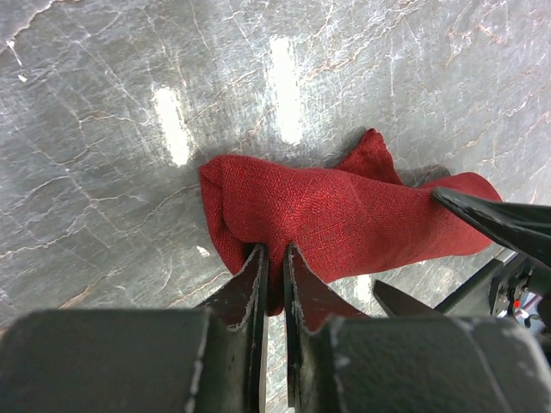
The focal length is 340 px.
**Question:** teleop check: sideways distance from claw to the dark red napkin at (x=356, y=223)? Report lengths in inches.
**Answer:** 1.5 inches to the right

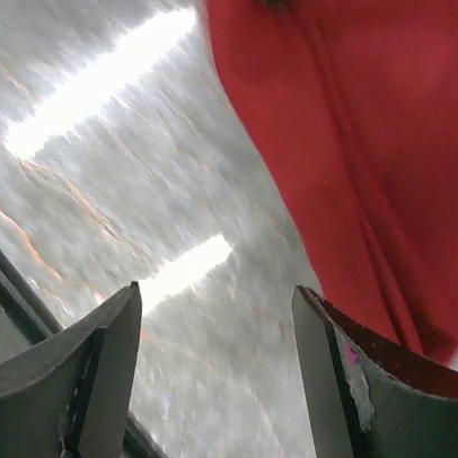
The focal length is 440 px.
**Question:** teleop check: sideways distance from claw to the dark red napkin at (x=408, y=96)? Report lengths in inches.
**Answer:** 3.7 inches to the right

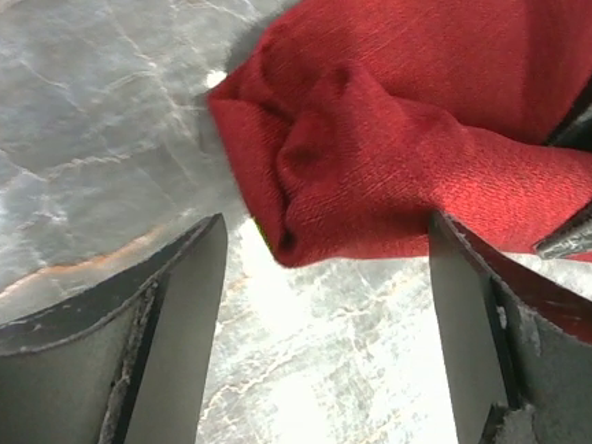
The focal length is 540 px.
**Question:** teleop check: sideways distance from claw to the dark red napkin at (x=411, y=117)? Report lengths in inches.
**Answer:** 1.0 inches to the right

